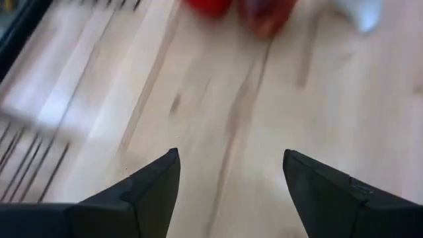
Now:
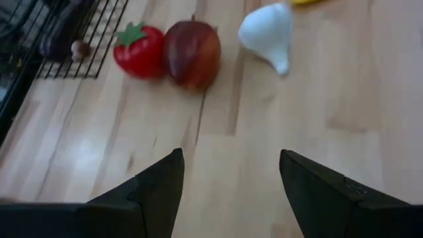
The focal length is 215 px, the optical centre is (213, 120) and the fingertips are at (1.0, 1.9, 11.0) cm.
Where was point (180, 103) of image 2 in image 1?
[241, 47]
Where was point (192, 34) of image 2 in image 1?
out of view
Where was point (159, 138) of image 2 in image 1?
[213, 80]
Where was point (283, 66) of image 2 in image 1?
[370, 22]
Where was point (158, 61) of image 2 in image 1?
out of view
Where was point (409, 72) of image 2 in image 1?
out of view
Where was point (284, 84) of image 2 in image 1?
[365, 43]
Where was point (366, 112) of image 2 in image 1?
out of view
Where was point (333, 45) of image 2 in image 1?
out of view
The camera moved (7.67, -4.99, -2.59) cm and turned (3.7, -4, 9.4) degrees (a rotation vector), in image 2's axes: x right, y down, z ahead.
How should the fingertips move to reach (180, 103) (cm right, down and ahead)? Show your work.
Match in image 1: (241, 47)
Lens distortion: small
Corrected for the turn = (241, 47) rotated by (-3.7, 4, -9.4) degrees = (245, 57)
Disparity in x = 245 - 180 = 65 px
Pixels from centre = 245 - 213 = 32 px
Depth = (focal length * move right - pixels from centre * move ahead) / disparity = (215 * 7.67 - 32 * (-2.59)) / 65 = (1649.05 - (-82.88)) / 65 = 1731.93 / 65 = 26.6 cm
Right of the camera = (x - centre x) * depth / focal length = (180 - 213) * 26.6 / 215 = -4.1 cm
Down from the camera = (y - centre y) * depth / focal length = (103 - 120) * 26.6 / 215 = -2.1 cm
Offset = (right, down, depth) - fingertips = (-4.1, -2.1, 26.6) - (1.0, 1.9, 11.0) = (-5.1, -4.0, 15.6) cm
If I closed now, would that point be between the fingertips? no
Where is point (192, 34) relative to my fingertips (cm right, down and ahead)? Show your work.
Match in image 1: out of view, so can't triangulate
Estimated depth ≈ 22.2 cm
Right of the camera = (x - centre x) * depth / focal length = (192 - 213) * 22.2 / 215 = -2.2 cm
Down from the camera = (y - centre y) * depth / focal length = (34 - 120) * 22.2 / 215 = -8.9 cm
Offset = (right, down, depth) - fingertips = (-2.2, -8.9, 22.2) - (1.0, 1.9, 11.0) = (-3.2, -10.8, 11.2) cm
If I closed now, would that point be between the fingertips? no
